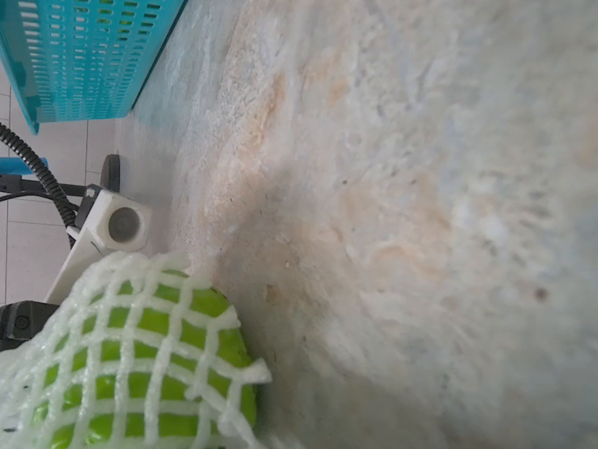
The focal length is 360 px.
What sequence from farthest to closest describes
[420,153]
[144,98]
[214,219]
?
[144,98], [214,219], [420,153]

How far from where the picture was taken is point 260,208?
0.13 meters

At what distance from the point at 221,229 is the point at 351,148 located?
85 millimetres

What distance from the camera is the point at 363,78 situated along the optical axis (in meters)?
0.09

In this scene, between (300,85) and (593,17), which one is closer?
(593,17)

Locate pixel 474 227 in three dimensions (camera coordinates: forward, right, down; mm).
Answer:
(67, 29, 1)

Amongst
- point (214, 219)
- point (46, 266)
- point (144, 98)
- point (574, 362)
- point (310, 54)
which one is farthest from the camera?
point (46, 266)

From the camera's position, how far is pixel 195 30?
0.22 meters

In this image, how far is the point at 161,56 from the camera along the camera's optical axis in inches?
11.77

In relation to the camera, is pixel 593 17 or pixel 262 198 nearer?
pixel 593 17

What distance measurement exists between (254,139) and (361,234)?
0.07 m

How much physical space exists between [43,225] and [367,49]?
70.2 cm

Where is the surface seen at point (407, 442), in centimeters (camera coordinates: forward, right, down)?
(7.4, 2.1, 4.1)

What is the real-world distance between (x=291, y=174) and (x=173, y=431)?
7.8cm

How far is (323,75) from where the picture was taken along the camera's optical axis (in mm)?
106

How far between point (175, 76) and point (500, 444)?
26.4cm

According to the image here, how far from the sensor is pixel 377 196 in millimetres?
86

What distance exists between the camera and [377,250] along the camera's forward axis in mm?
84

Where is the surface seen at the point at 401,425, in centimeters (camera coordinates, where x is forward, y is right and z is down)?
(7.5, 2.1, 3.9)

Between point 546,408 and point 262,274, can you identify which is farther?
point 262,274

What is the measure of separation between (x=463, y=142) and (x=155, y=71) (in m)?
0.31

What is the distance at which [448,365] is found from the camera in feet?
0.23

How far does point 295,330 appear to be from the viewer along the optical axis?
0.11 meters
